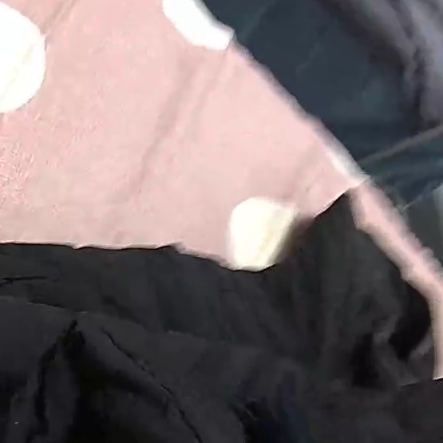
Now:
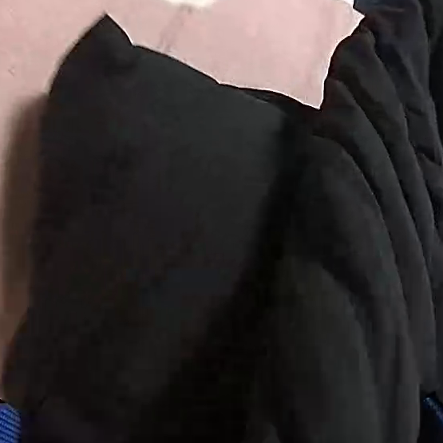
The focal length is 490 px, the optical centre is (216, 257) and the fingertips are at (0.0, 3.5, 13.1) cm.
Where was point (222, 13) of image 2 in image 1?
[40, 110]
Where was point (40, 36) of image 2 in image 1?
out of view
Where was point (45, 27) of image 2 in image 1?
out of view
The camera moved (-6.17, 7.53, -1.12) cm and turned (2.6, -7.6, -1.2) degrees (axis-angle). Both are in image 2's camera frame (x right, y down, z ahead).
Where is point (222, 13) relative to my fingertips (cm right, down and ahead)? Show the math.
In image 1: (40, 110)
Lens distortion: too large to triangulate
Estimated depth ~ 25.8 cm
Right of the camera ~ 0.3 cm
Down from the camera ~ -14.1 cm
From the fingertips = (right, down, depth) - fingertips = (0.3, -14.1, 25.8) - (0.0, 3.5, 13.1) = (0.3, -17.6, 12.7) cm
Between the fingers? no
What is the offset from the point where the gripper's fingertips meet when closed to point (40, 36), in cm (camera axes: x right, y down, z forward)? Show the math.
In image 1: out of view, so can't triangulate
Estimated depth ~ 17.7 cm
Right of the camera ~ -7.2 cm
Down from the camera ~ -9.1 cm
From the fingertips = (right, down, depth) - fingertips = (-7.2, -9.1, 17.7) - (0.0, 3.5, 13.1) = (-7.2, -12.6, 4.6) cm
Between the fingers? no
